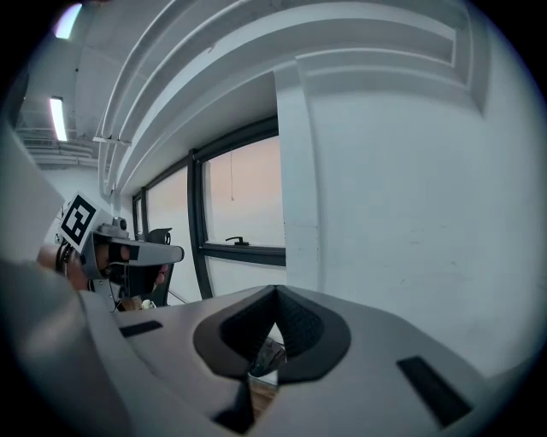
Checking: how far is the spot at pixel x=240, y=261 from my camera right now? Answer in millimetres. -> The camera is 931 mm from the spot at pixel x=240, y=261.
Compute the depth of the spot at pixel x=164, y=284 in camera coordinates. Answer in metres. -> Around 0.666 m.
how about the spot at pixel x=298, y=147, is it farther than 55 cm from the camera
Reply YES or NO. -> NO
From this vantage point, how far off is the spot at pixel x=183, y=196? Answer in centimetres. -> It's about 116.5 cm away.
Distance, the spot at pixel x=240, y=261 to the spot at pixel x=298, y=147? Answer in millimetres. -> My estimate is 846 mm.
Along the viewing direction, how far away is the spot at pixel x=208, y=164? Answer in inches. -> 40.1 in or so.
